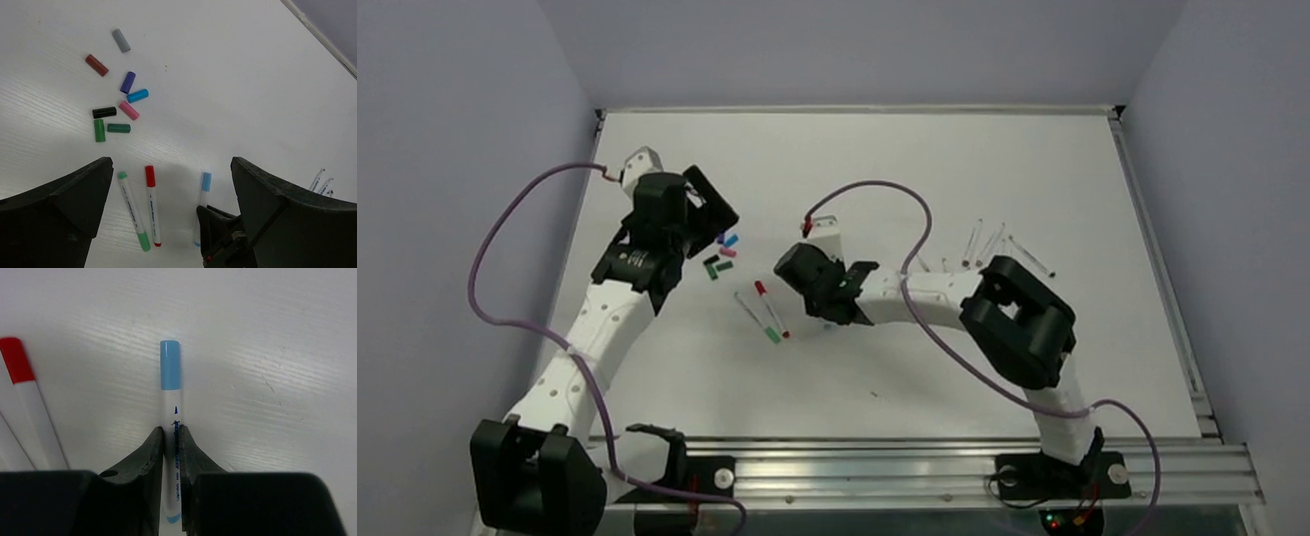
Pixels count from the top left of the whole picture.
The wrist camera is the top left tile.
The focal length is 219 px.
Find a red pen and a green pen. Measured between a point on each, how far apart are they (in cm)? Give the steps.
Red pen: at (151, 206), depth ≈ 32.6 cm
Green pen: at (133, 209), depth ≈ 31.0 cm
Offset across the image ≈ 2.4 cm
Depth offset = 32.6 − 31.0 = 1.6 cm
Total distance = √(offset across the image² + depth offset²) = √(2.4² + 1.6²) = 2.9 cm
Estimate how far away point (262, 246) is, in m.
0.095
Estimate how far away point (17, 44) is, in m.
0.252
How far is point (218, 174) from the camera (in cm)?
38.4
